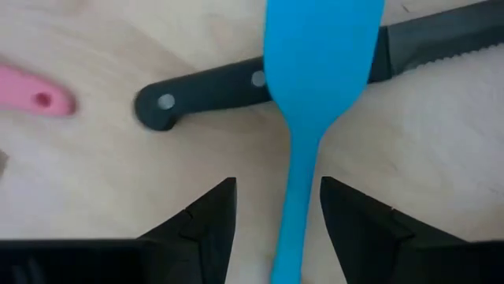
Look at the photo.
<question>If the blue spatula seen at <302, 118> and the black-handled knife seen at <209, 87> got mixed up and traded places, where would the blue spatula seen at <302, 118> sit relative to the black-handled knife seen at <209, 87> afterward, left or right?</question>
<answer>left</answer>
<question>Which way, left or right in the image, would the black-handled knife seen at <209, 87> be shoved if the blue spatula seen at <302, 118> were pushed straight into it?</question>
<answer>left</answer>
